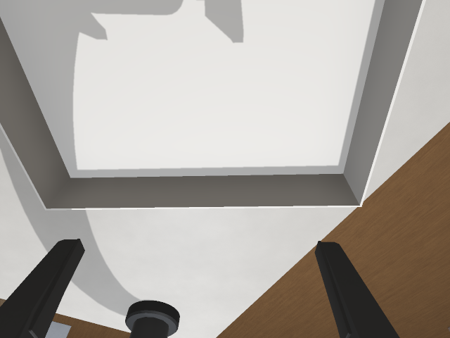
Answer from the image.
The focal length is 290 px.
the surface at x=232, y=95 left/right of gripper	Right.
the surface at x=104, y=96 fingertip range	20.8 cm.
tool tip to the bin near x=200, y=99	17.9 cm.
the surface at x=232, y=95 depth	26.4 cm.
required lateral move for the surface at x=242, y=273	Right.
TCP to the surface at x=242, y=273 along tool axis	17.6 cm.
